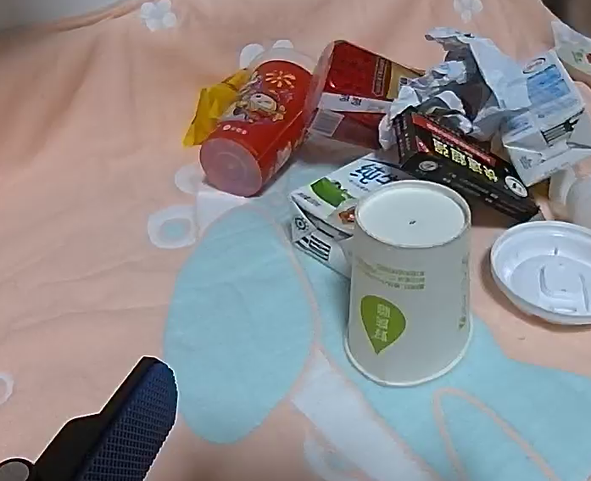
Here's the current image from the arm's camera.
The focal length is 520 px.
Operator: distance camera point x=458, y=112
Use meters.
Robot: 0.322 meters
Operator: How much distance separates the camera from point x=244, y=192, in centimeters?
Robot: 40.5 centimeters
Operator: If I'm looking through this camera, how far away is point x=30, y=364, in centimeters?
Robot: 27.8 centimeters
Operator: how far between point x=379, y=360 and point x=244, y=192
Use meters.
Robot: 0.198 meters
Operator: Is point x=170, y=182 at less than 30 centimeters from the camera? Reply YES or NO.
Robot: NO
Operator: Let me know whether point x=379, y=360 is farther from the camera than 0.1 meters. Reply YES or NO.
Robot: YES
